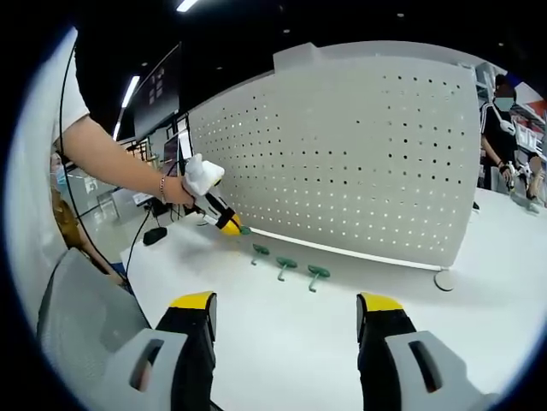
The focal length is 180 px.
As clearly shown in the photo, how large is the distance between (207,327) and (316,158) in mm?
304

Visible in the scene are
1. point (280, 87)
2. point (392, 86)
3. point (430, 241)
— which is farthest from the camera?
point (280, 87)

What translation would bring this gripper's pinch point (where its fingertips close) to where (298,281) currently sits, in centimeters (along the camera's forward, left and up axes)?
(17.9, -1.6, -7.1)

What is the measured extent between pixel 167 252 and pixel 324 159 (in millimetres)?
469

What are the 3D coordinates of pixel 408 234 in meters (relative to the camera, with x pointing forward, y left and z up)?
(0.266, -0.225, -0.042)

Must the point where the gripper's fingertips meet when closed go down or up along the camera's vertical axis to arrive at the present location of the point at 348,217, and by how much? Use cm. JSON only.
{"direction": "up", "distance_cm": 4.3}

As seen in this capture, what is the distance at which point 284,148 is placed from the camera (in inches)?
13.45

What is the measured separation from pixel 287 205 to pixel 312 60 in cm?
295.0

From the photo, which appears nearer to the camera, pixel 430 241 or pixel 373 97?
pixel 373 97

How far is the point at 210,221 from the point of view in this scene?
1.219ft

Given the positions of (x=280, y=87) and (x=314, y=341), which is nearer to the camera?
(x=314, y=341)

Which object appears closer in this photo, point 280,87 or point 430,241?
point 430,241

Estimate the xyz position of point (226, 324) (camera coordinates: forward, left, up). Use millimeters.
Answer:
(228, 86, -174)

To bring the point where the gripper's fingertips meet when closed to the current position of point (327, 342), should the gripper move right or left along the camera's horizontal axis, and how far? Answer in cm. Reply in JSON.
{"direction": "right", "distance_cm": 4.7}

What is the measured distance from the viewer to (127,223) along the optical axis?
7.825 feet

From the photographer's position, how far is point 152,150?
3.848 m

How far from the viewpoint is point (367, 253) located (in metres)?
0.330

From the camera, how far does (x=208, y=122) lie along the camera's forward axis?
1.414 ft

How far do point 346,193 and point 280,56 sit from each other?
332.5 cm

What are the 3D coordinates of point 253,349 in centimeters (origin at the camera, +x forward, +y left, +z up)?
(18.7, 4.0, -18.6)

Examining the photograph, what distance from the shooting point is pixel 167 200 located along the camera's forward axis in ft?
1.142

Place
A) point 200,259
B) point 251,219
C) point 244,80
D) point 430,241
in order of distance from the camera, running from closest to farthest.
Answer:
point 430,241 → point 200,259 → point 251,219 → point 244,80

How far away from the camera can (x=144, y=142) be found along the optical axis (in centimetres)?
366.7

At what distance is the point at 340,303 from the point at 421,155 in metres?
0.263

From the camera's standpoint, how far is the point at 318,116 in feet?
0.914

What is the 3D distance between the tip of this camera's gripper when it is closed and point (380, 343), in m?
0.079

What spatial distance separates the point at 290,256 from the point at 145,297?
1.100 ft
